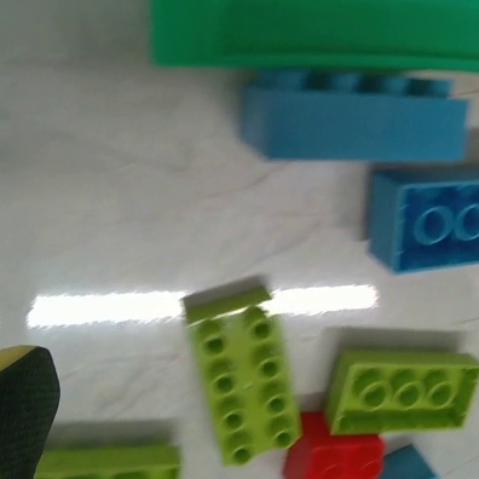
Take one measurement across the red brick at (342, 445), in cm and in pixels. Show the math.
Physical span ≈ 3.5 cm
Endpoints: (293, 445), (384, 445)
Apparent span = 384 - 293 = 91 px
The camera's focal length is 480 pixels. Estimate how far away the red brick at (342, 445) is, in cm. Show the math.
Depth = focal length × physical span / apparent span = 480 × 3.5 / 91 = 18.5 cm
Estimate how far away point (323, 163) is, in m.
0.166
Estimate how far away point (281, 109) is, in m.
0.124
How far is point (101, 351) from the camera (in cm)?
15.9
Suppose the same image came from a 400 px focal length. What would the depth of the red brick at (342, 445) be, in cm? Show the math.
Depth = focal length × physical span / apparent span = 400 × 3.5 / 91 = 15.4 cm
